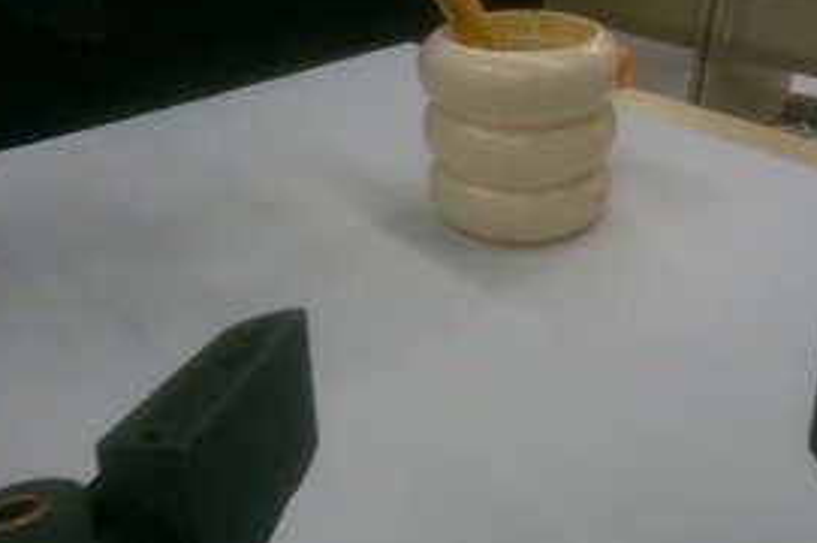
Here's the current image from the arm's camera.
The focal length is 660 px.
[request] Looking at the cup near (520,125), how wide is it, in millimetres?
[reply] ~96 mm
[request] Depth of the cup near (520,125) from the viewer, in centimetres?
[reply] ~30.8 cm
